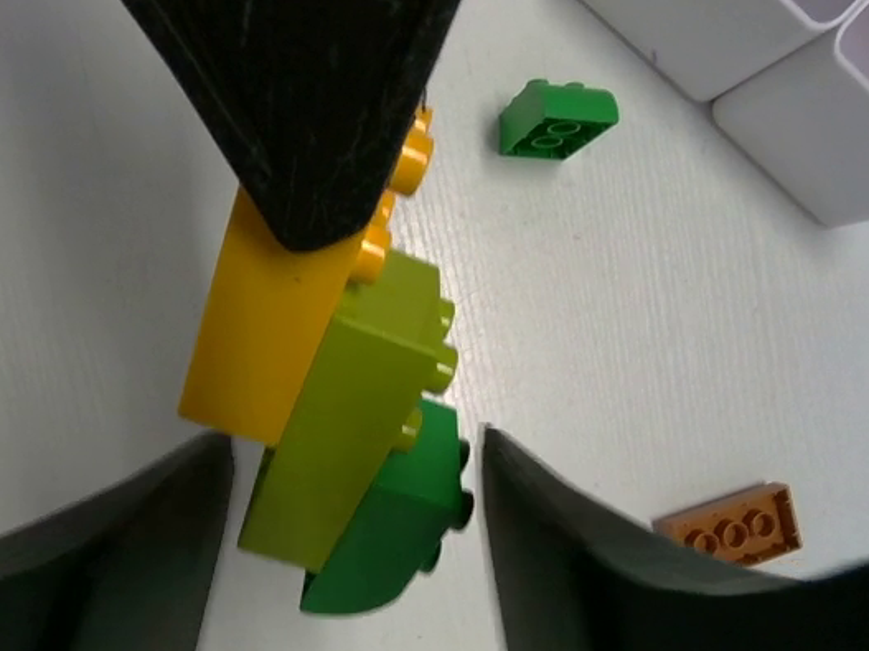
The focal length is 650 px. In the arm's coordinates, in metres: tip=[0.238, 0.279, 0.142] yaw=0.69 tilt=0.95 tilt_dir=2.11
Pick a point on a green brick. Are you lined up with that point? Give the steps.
Green brick: pixel (549, 122)
Where the gripper would land if lowered vertically: (355, 443)
Gap right in the image ~ 0.092 m
Gap up in the image ~ 0.121 m
Image right, in the arm's axes = (cos(yaw), sin(yaw)) = (cos(0.69), sin(0.69)) = (0.771, 0.637)
Image up, in the arm's axes = (-sin(yaw), cos(yaw)) = (-0.637, 0.771)
Move = gap right * image right + gap up * image up = 0.092 * (0.771, 0.637) + 0.121 * (-0.637, 0.771) = (-0.006, 0.152) m
Target = tip + move = (0.238, 0.279) + (-0.006, 0.152) = (0.232, 0.431) m
Distance to move = sqrt((-0.006)**2 + 0.152**2) = 0.152 m
Lined up (within 0.02 m)? 0.152 >= 0.02, so no
